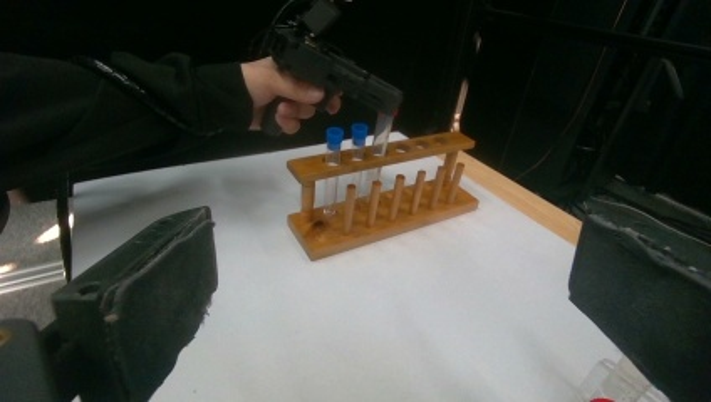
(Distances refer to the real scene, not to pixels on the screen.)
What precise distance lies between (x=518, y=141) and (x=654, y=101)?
0.464 metres

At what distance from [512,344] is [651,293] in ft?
0.907

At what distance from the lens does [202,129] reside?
0.375m

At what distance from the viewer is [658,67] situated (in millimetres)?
1213

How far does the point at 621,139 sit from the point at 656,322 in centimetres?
174.3

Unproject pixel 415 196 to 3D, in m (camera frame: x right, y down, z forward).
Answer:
(0.069, -0.004, 0.422)

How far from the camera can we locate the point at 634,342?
7.2cm

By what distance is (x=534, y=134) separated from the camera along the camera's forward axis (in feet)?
4.739

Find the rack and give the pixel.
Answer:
(381, 196)

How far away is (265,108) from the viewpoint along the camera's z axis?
15.54 inches

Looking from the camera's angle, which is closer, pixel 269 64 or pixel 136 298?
pixel 136 298

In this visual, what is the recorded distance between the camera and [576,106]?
4.286ft

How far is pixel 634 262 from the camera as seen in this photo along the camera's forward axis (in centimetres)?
7.1

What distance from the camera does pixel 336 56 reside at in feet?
1.182

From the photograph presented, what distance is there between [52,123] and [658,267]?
39.6 centimetres

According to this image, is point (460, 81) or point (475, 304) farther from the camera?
point (460, 81)

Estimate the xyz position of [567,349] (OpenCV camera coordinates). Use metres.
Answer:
(0.183, 0.128, 0.312)
